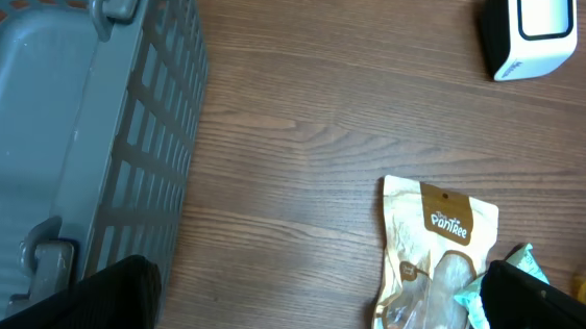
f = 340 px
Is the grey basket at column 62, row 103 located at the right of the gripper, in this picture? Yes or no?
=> no
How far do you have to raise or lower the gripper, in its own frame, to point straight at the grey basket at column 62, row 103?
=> down: 42 millimeters
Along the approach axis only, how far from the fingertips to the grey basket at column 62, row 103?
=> 299 millimeters
